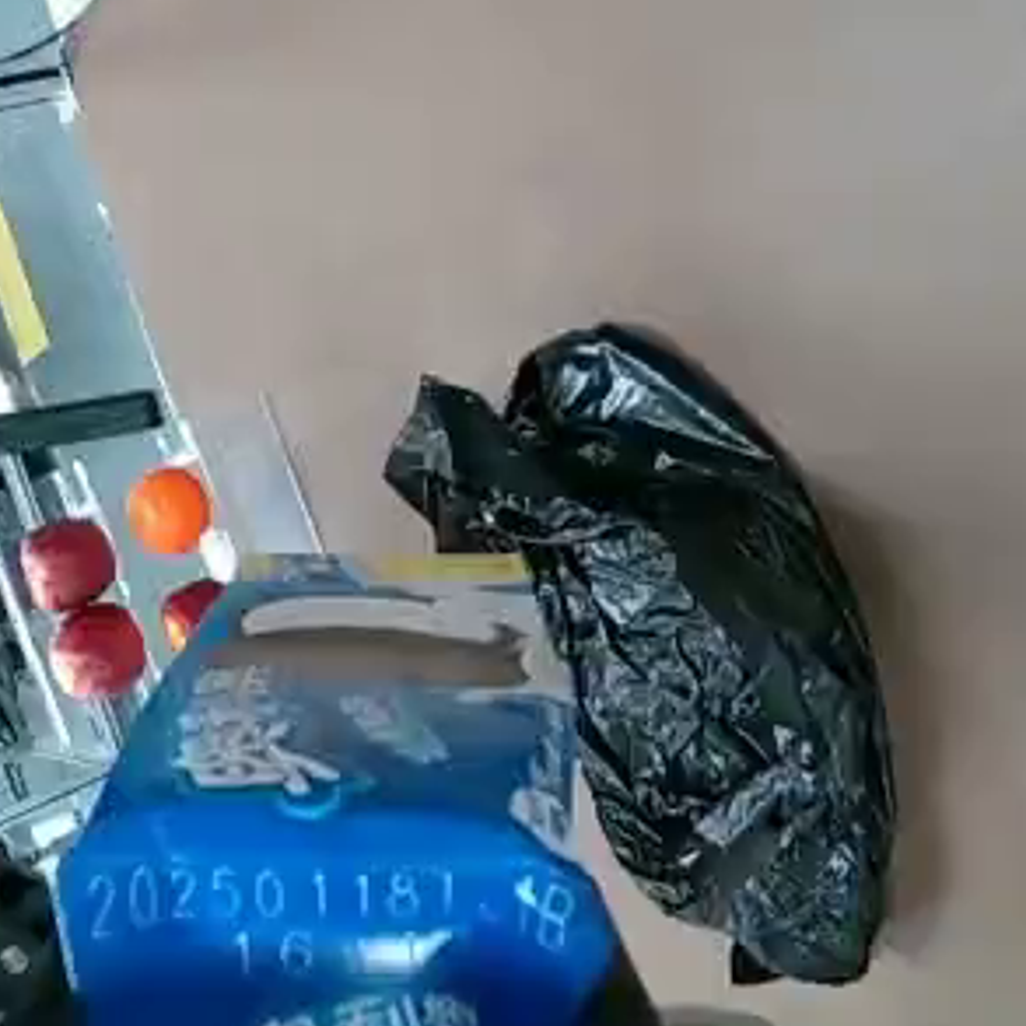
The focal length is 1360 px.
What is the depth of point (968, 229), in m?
0.588
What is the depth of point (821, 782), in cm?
70.3
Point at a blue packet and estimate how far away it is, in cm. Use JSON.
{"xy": [341, 940], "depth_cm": 12.2}
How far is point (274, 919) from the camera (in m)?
0.122
